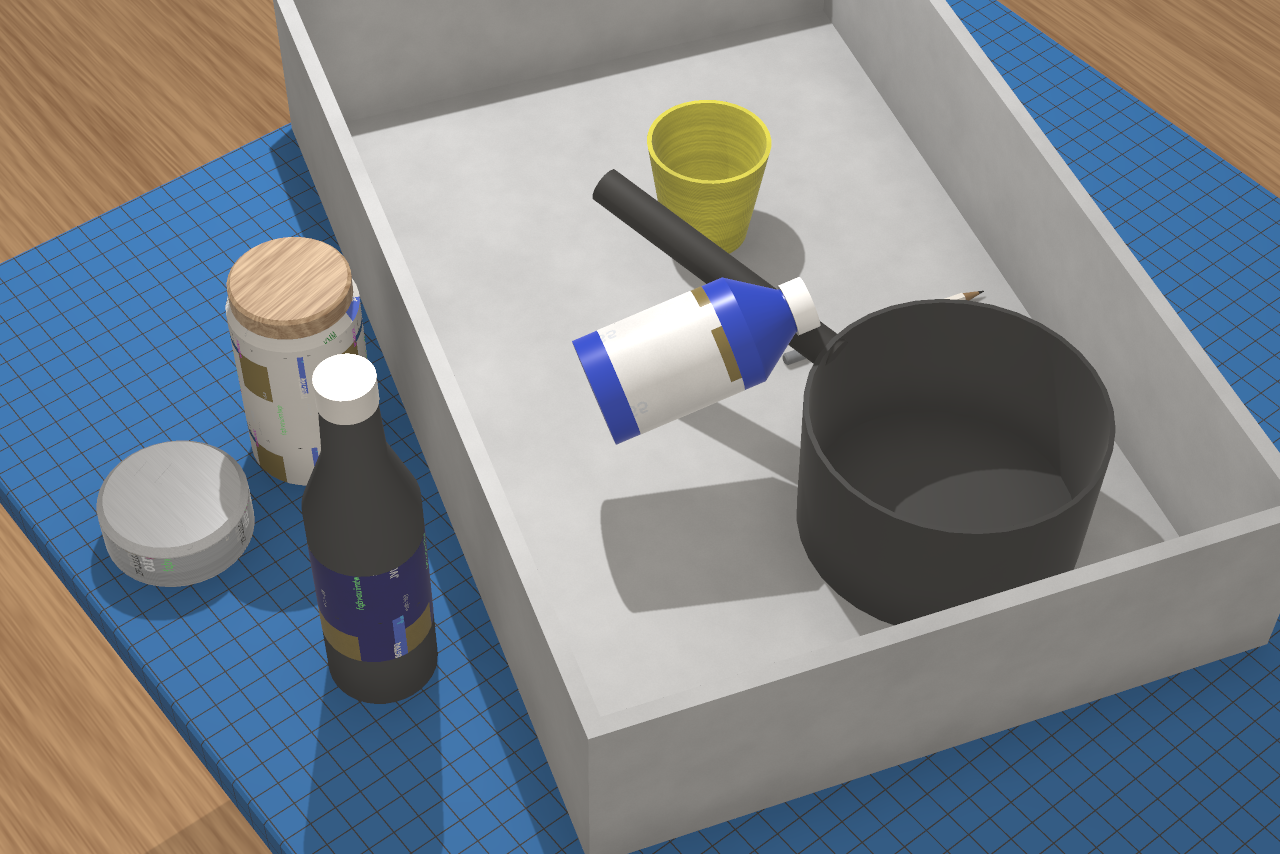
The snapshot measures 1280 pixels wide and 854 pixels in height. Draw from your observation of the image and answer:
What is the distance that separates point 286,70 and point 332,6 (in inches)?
2.14

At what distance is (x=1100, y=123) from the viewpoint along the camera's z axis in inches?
58.18

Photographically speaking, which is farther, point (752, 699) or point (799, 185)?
point (799, 185)

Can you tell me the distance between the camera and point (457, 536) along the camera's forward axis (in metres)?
1.236

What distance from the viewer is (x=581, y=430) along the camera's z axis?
1.288m

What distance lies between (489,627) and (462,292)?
10.15 inches

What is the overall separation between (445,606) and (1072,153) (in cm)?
55.3

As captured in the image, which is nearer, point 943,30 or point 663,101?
point 943,30

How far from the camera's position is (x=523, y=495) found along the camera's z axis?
1255 mm

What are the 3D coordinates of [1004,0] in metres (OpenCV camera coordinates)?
(0.447, -0.523, 2.641)

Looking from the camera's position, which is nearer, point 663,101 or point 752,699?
point 752,699

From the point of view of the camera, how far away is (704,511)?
4.098ft

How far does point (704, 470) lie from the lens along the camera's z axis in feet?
4.164

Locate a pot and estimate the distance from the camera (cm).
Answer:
(926, 439), 128.2 cm

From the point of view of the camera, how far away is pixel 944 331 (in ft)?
4.088

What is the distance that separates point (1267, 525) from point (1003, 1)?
5.410 ft

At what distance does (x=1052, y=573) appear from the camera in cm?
118.1

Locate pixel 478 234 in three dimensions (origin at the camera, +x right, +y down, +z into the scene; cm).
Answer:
(-10.5, -12.5, 139.6)
